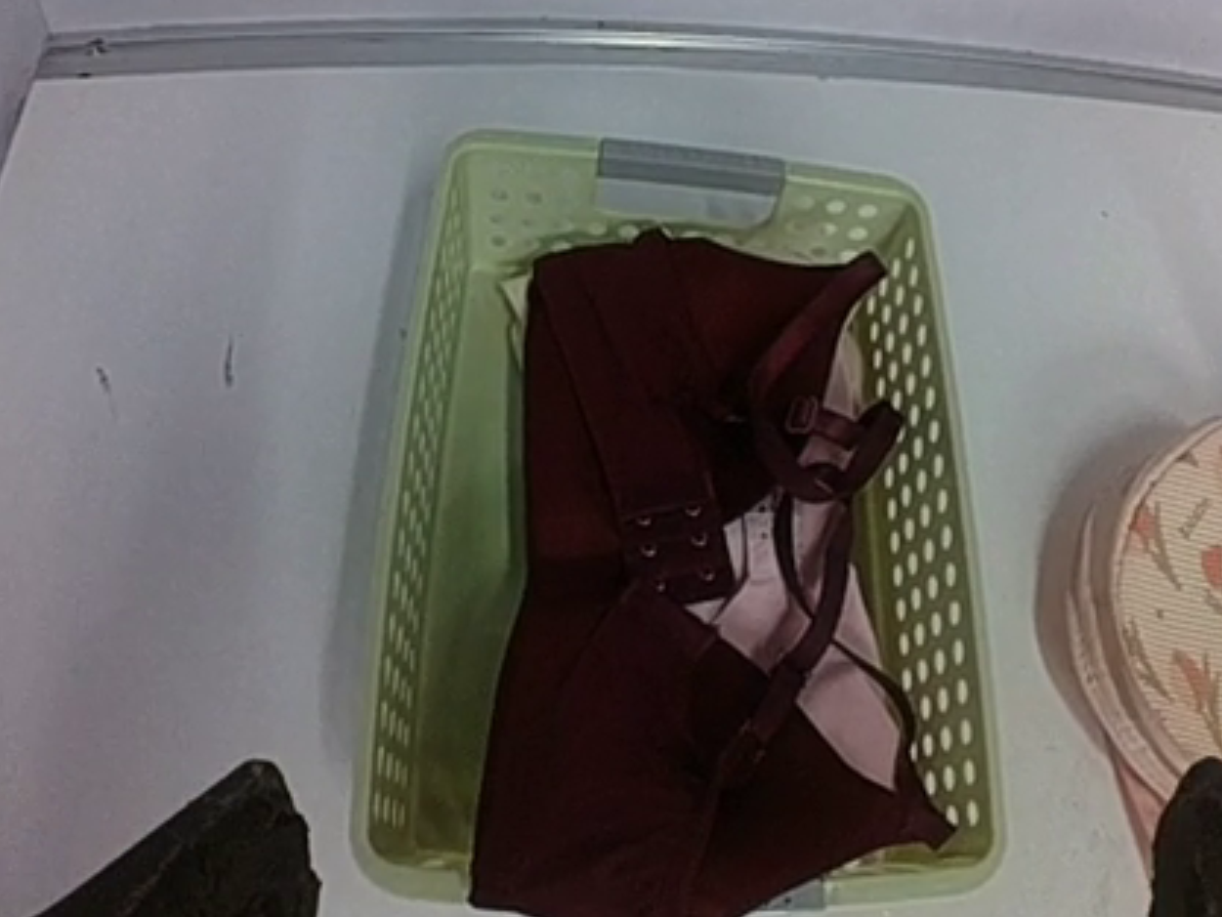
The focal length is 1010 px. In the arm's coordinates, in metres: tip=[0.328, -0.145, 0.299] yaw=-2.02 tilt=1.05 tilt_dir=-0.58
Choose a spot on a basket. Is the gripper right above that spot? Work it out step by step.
Basket: at (517, 197)
Spot straight below the gripper: (581, 884)
Gap right in the picture ≈ -0.045 m
Gap up in the picture ≈ 0.268 m
Picture right, in the arm's axes = (cos(yaw), sin(yaw)) = (cos(-2.02), sin(-2.02)) = (-0.434, -0.901)
Picture up, in the arm's axes = (-sin(yaw), cos(yaw)) = (0.901, -0.434)
Move = gap right · picture right + gap up · picture up = -0.045 · (-0.434, -0.901) + 0.268 · (0.901, -0.434) = (0.261, -0.076) m
Target = tip + move = (0.328, -0.145) + (0.261, -0.076) = (0.589, -0.221) m
Length of the move = √(0.261² + (-0.076)²) = 0.272 m
Lined up (within 0.02 m)? 0.272 ≥ 0.02, so no
